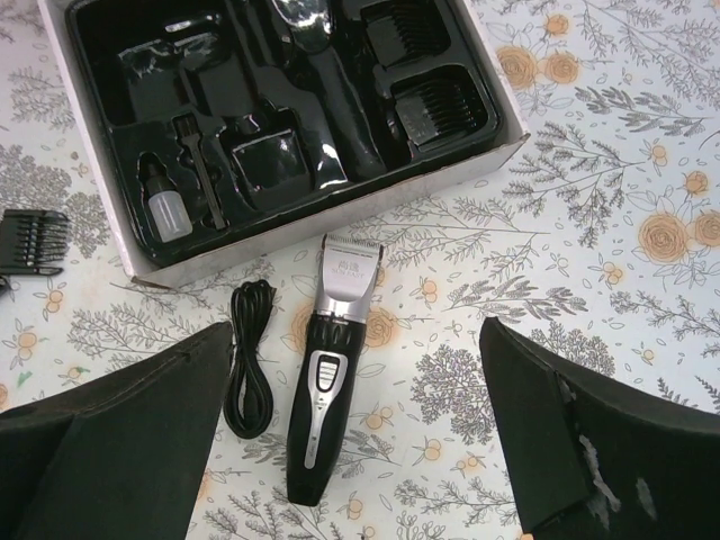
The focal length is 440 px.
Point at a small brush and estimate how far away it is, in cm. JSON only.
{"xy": [186, 124], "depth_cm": 29.3}
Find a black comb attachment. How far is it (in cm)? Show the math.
Position in the image: (34, 235)
Edges: (34, 210), (34, 273)
Size in the image = 273 - 210 = 63 px
Physical size: about 4.7 cm
Distance = focal length * physical size / size in the image = 440 * 4.7 / 63 = 32.8 cm
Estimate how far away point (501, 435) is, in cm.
13.0
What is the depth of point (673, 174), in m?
0.353
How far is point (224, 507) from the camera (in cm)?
31.0
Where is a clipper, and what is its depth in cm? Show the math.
Position in the image: (351, 261)
Edges: (305, 505), (354, 240)
Size in the image = sqrt((354 - 305)^2 + (505 - 240)^2) = 269 px
Physical size: about 18.0 cm
Distance = focal length * physical size / size in the image = 440 * 18.0 / 269 = 29.4 cm
